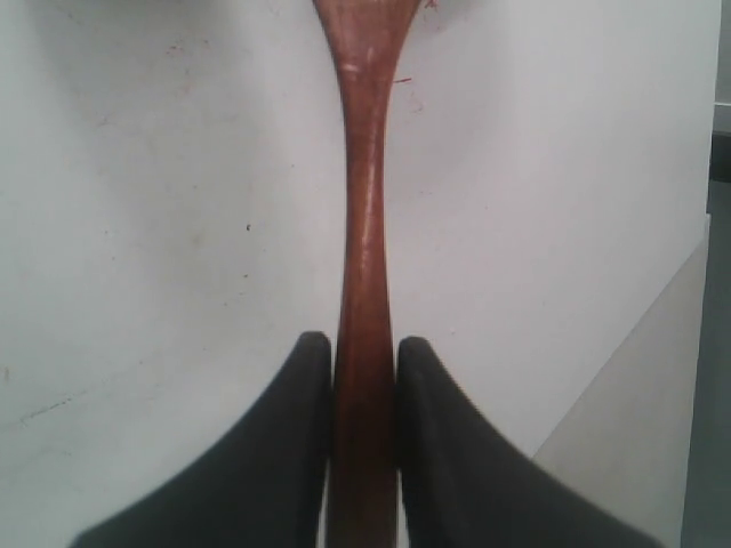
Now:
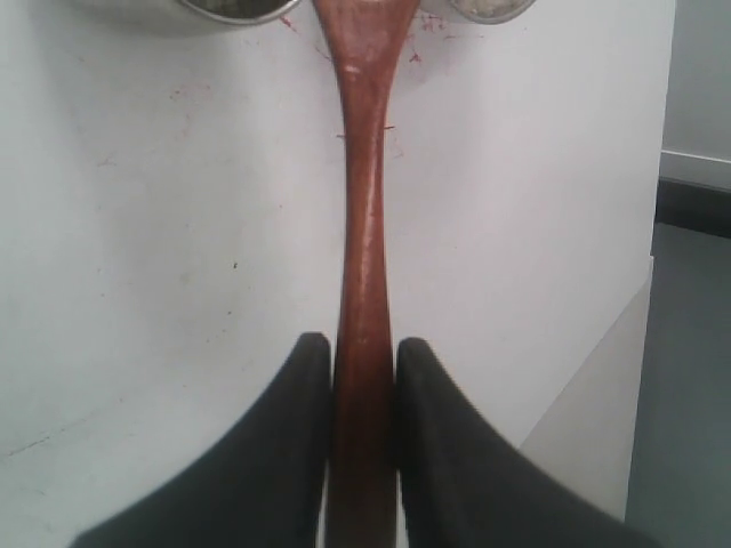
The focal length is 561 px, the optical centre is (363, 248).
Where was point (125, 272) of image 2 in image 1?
[133, 235]
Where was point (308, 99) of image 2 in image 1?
[315, 52]
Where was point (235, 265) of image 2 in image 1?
[248, 227]
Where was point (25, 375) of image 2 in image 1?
[39, 338]
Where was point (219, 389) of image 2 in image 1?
[239, 354]
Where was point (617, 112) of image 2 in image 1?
[662, 59]
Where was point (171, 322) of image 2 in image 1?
[185, 286]
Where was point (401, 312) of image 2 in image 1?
[428, 275]
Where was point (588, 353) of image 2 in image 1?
[638, 318]
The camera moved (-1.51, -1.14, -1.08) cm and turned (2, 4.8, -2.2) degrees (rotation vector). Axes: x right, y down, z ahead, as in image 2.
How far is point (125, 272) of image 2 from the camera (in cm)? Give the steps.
Same point in image 1: (133, 235)
Lens distortion: small
Corrected for the turn = (133, 235) rotated by (-2, -4.8, 2.2) degrees = (76, 244)
Parallax in x = 76 - 125 = -49 px
Pixels from centre = 76 - 363 = -287 px
Depth = (focal length * move right - pixels from centre * move ahead) / parallax = (561 * (-1.51) - (-287) * (-1.08)) / (-49) = (-847.11 - 309.96) / (-49) = -1157.07 / (-49) = 23.6 cm
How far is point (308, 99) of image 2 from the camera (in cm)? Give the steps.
Same point in image 1: (315, 52)
Lens distortion: small
Corrected for the turn = (315, 52) rotated by (-2, -4.8, 2.2) degrees = (275, 69)
Parallax in x = 275 - 308 = -33 px
Pixels from centre = 275 - 363 = -88 px
Depth = (focal length * move right - pixels from centre * move ahead) / parallax = (561 * (-1.51) - (-88) * (-1.08)) / (-33) = (-847.11 - 95.04) / (-33) = -942.15 / (-33) = 28.6 cm
